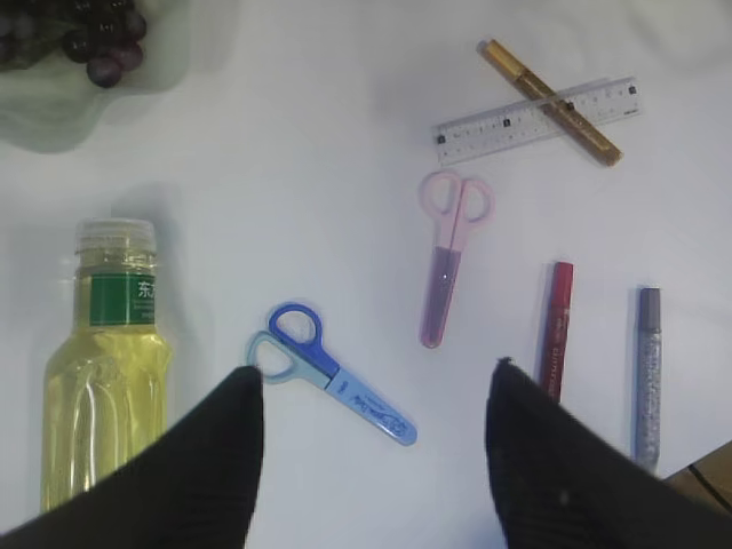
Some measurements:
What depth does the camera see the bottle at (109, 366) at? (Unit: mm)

280 mm

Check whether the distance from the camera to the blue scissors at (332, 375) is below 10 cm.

nope

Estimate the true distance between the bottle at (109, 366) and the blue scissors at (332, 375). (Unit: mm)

130 mm

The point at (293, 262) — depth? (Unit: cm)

36.2 cm

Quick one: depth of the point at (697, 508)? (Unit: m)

0.070 m

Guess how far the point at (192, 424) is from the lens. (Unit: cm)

9.2 cm

